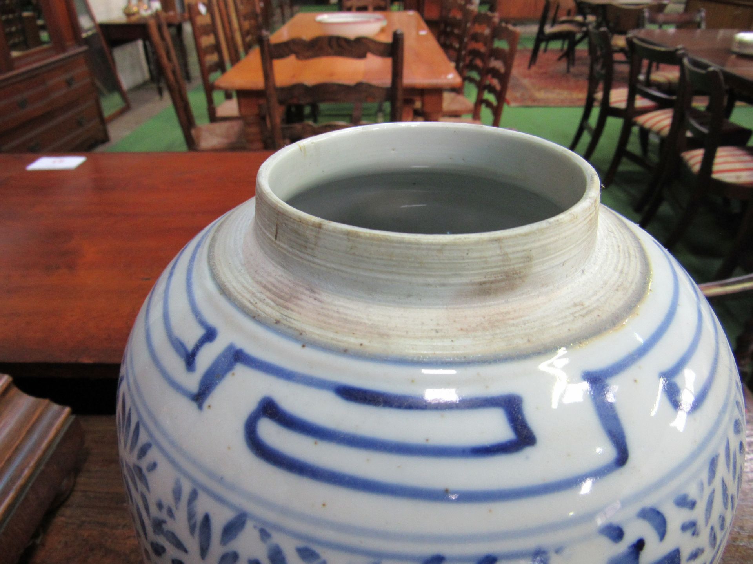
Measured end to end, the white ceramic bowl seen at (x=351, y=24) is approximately 0.3 m.
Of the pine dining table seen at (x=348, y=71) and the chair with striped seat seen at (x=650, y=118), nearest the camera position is the pine dining table.
